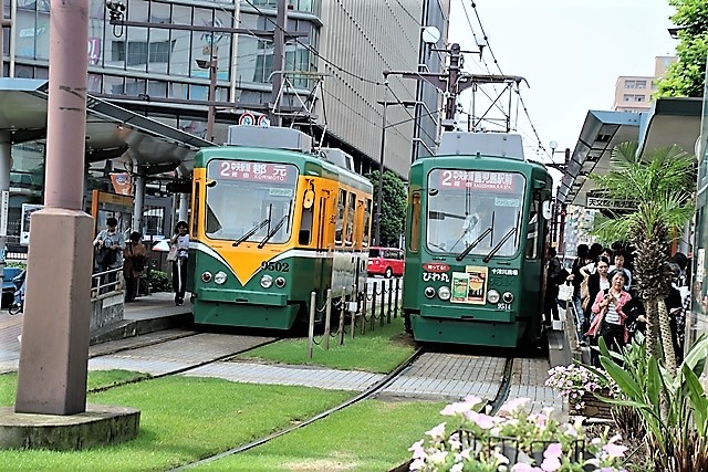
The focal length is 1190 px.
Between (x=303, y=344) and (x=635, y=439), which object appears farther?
(x=303, y=344)

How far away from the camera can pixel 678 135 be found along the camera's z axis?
18.6m

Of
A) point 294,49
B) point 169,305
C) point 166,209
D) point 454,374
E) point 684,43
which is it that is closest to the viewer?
point 454,374

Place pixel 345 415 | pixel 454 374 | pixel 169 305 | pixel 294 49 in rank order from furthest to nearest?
pixel 294 49 > pixel 169 305 > pixel 454 374 > pixel 345 415

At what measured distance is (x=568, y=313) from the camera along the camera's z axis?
18.9m

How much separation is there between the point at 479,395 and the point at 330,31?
166 feet

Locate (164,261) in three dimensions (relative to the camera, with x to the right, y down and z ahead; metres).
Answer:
(-5.36, 0.72, 33.59)

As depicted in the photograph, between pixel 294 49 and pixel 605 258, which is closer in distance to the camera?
pixel 605 258

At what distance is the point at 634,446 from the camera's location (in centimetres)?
883

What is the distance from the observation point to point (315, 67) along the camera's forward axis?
6144cm

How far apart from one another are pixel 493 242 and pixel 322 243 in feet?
11.2

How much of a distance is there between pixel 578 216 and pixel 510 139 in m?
36.4

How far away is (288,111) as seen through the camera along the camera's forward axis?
3544 cm

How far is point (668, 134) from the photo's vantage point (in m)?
18.5

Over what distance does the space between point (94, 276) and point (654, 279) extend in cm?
1022

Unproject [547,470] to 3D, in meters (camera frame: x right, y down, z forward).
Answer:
(0.80, 0.97, 4.93)

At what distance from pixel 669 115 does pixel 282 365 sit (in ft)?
20.7

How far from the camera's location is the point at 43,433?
7.79 metres

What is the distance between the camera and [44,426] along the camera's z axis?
7789 millimetres

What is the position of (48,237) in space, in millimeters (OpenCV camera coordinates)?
(-2176, 8, 8461)

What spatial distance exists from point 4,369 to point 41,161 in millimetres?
11896

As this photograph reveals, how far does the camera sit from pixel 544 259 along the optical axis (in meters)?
20.5

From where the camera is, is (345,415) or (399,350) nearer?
(345,415)
